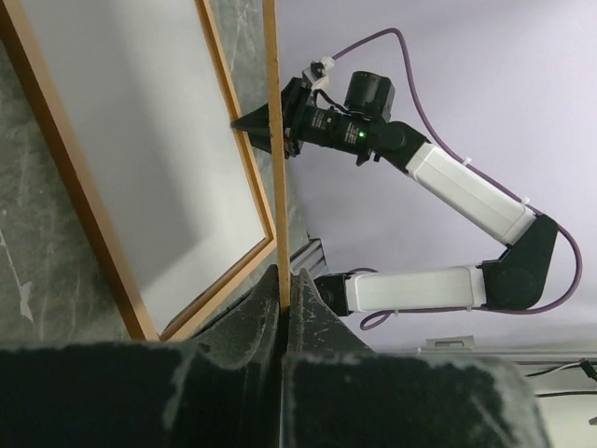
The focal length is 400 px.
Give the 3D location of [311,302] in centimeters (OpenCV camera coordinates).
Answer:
(0.3, 2.0, 10.4)

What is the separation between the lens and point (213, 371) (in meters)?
0.041

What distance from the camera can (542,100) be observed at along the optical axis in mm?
705

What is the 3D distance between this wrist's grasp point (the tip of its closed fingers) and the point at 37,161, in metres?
0.314

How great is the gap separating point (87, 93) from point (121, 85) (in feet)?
0.173

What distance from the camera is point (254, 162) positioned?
68.5cm

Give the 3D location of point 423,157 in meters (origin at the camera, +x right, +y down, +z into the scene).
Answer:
(0.173, -0.092, 0.553)

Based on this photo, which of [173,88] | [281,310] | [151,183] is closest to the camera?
[281,310]

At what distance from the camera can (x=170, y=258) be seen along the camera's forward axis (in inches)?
19.29

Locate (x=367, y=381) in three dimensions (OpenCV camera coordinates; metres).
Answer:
(0.006, 0.013, 0.032)

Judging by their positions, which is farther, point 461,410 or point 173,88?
point 173,88

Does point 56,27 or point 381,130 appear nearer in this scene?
point 56,27

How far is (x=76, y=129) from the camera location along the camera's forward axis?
1.297ft

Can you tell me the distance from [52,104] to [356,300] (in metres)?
0.442

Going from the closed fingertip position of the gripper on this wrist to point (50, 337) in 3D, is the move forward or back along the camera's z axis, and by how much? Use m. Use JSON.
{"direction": "forward", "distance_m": 0.196}

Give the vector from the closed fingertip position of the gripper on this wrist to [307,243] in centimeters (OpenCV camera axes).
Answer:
(2.3, 2.4, 73.9)

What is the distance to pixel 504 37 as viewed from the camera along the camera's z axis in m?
0.702

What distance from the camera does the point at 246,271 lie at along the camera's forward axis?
610 mm

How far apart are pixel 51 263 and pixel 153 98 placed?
9.56 inches

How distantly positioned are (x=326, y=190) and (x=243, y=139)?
0.275 metres

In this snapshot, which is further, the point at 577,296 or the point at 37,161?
the point at 577,296

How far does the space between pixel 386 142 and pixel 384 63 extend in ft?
0.975

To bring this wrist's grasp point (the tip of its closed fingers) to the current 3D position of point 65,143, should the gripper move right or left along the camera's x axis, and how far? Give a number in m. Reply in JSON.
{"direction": "left", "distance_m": 0.210}

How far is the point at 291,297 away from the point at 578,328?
91.4cm

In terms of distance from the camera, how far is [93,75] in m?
0.423

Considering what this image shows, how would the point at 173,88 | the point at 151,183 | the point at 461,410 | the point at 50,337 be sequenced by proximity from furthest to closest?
the point at 173,88 > the point at 151,183 > the point at 50,337 > the point at 461,410

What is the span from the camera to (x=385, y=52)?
2.550 feet
